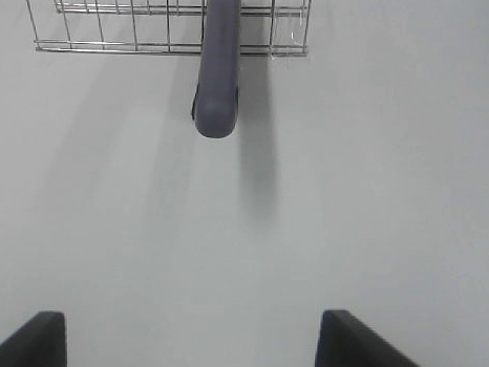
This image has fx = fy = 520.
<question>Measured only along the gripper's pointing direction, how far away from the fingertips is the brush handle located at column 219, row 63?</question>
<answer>25.9 centimetres</answer>
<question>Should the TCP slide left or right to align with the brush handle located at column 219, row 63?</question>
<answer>right</answer>
